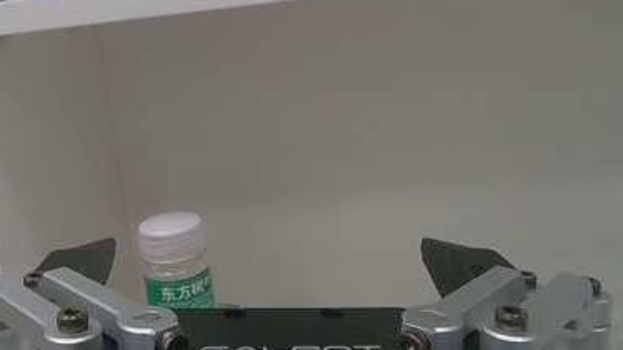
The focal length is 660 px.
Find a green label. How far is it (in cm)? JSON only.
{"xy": [190, 292], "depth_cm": 38.8}
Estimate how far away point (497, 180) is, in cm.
57.7
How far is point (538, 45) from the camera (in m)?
0.55
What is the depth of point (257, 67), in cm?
58.3
